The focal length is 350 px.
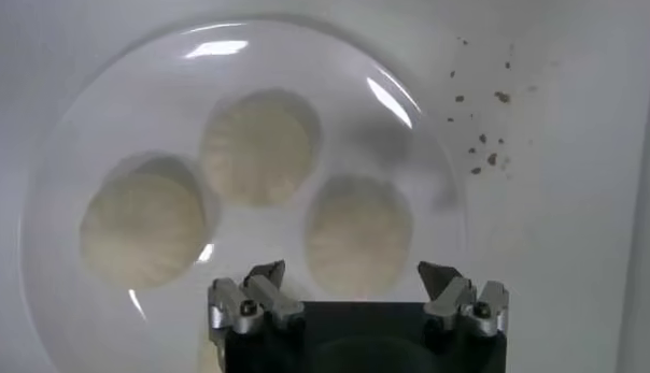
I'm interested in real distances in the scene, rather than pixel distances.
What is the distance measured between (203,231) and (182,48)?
0.452 feet

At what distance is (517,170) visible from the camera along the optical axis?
12.22 inches

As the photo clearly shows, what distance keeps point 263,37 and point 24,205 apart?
21.9 cm

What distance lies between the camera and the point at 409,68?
0.30 metres

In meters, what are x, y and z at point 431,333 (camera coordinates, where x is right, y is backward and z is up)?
(0.044, -0.143, -0.060)

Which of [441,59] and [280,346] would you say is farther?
[441,59]

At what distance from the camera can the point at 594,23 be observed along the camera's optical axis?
0.32 m

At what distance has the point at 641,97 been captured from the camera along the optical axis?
31.9 centimetres

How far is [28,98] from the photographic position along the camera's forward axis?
0.881 feet

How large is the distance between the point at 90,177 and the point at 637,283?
0.47m

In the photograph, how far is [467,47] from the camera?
30.5cm

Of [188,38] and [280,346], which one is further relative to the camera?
[188,38]

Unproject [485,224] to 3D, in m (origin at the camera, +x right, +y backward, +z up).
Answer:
(0.143, -0.308, -0.033)

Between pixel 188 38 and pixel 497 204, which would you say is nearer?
pixel 188 38

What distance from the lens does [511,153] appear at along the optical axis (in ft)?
1.02

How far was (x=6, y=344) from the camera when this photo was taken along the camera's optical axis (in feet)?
0.88

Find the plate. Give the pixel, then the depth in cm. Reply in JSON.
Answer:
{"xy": [65, 178], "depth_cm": 25.6}

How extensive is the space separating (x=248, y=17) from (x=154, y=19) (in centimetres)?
7.2
